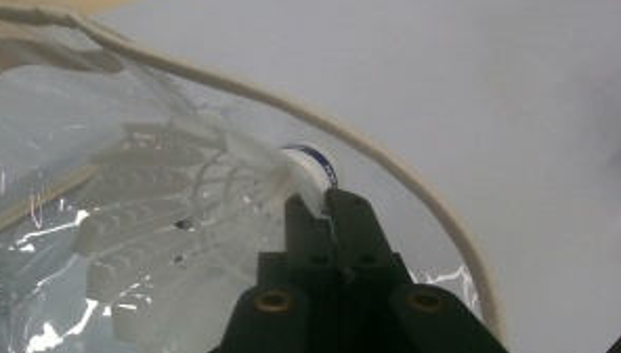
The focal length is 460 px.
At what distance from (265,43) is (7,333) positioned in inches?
12.41

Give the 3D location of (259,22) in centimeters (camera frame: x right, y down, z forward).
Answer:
(-5.0, -14.5, 43.5)

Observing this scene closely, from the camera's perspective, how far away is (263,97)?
0.588 ft

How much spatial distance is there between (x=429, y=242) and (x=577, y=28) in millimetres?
339

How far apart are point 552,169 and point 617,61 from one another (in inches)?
7.17

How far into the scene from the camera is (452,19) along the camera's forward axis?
504 millimetres

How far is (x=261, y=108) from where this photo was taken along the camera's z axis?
404mm

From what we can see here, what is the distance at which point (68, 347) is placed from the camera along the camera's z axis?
298mm

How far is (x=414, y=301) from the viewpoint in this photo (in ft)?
0.241

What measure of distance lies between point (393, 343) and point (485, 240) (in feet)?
1.256

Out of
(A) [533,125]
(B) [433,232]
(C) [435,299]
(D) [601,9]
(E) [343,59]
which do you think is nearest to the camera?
(C) [435,299]

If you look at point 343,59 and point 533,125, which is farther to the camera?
point 533,125

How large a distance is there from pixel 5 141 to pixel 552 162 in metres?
0.497

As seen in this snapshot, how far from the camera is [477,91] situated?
480 millimetres

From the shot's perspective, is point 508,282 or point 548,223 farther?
point 548,223

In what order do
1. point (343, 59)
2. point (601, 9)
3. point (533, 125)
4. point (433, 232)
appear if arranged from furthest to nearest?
point (601, 9) → point (533, 125) → point (343, 59) → point (433, 232)

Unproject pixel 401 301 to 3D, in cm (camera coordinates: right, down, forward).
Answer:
(1.4, 2.0, 7.2)

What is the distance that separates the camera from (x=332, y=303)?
82 millimetres

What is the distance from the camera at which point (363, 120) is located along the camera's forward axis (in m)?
0.430

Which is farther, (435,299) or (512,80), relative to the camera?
(512,80)

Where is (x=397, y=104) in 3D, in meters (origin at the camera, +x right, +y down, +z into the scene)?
(0.082, -0.069, 0.446)

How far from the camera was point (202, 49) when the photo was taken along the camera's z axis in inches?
16.08

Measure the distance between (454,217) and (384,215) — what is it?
0.775ft
